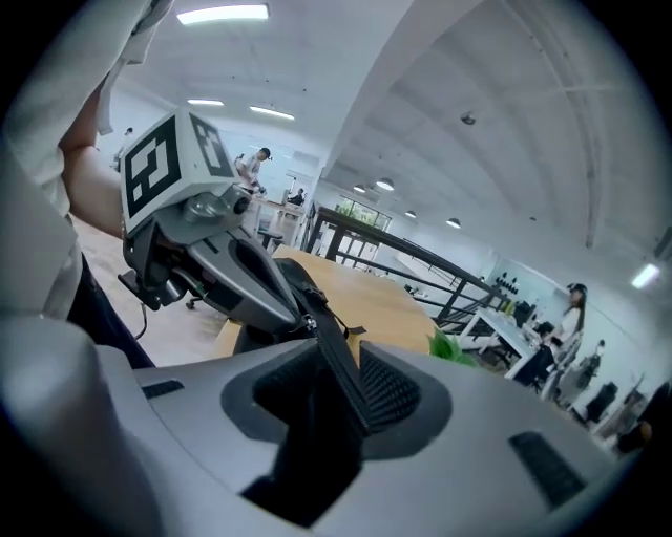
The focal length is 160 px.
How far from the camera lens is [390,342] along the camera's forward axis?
1.425ft

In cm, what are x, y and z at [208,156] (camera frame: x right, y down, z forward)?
(-9.9, -8.2, 8.7)

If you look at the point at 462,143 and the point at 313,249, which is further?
the point at 462,143

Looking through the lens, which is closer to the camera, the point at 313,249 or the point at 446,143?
the point at 313,249

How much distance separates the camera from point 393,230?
6175 millimetres

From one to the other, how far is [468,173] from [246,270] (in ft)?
17.078

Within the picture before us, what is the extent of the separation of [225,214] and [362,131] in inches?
194.97

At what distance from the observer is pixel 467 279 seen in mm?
1343

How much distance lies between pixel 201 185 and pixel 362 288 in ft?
2.269

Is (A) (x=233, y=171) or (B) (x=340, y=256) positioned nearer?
(A) (x=233, y=171)

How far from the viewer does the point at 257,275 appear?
0.142 meters

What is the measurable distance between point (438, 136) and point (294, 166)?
412.5cm

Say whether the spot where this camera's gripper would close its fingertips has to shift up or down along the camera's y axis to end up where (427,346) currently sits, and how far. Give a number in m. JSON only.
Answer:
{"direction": "down", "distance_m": 0.239}

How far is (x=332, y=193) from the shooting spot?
5.779 meters

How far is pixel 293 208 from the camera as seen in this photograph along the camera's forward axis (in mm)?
2452

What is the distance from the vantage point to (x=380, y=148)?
394.8 cm

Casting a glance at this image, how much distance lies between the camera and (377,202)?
5.946 meters

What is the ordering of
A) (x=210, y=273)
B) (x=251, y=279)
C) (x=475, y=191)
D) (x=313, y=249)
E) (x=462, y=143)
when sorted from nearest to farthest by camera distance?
(x=210, y=273) → (x=251, y=279) → (x=313, y=249) → (x=462, y=143) → (x=475, y=191)

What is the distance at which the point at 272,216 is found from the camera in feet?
15.188

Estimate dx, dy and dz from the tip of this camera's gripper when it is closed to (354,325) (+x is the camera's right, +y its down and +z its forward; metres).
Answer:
(0.056, 0.133, 0.347)

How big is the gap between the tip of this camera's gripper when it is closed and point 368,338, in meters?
0.364

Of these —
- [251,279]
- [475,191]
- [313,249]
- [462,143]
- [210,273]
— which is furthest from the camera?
[475,191]

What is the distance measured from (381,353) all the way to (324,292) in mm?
501

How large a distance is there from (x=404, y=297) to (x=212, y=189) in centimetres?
88.9

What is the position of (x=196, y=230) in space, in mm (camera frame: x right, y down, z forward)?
(-96, -23, 85)

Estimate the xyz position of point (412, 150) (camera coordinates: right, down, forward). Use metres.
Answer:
(1.989, -3.040, 3.485)

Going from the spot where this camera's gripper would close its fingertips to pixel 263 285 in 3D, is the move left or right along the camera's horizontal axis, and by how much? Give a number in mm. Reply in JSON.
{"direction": "left", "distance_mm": 53}
